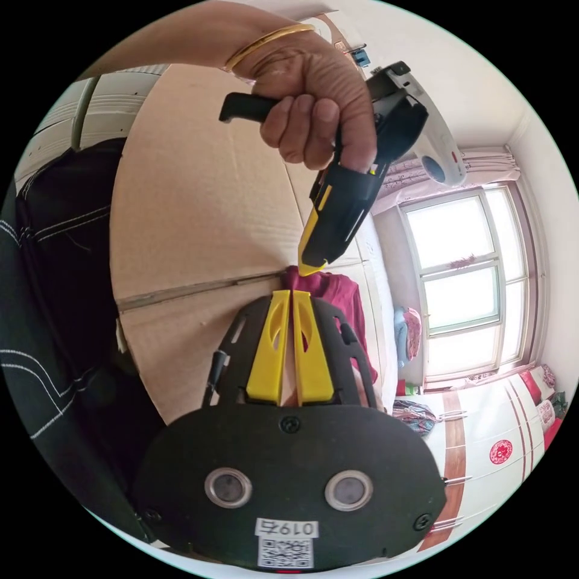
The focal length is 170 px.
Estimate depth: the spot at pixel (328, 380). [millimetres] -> 63 millimetres.
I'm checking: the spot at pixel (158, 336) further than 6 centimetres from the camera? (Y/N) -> Y.
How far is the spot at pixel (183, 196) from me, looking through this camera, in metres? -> 0.106 metres.
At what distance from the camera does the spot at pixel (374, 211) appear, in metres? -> 1.692 metres.
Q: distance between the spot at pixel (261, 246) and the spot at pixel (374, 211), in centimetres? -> 204.3 centimetres.
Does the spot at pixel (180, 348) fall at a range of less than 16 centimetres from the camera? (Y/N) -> Y.
